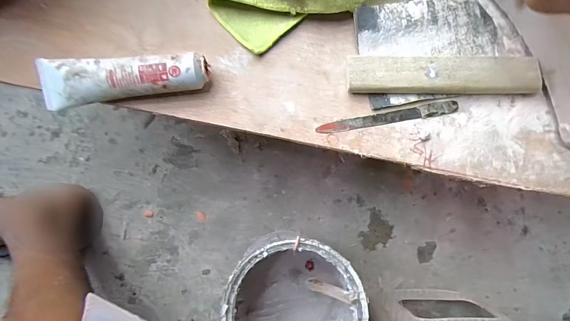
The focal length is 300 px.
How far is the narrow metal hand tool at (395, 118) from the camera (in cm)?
32.1
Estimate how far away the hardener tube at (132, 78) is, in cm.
30.7
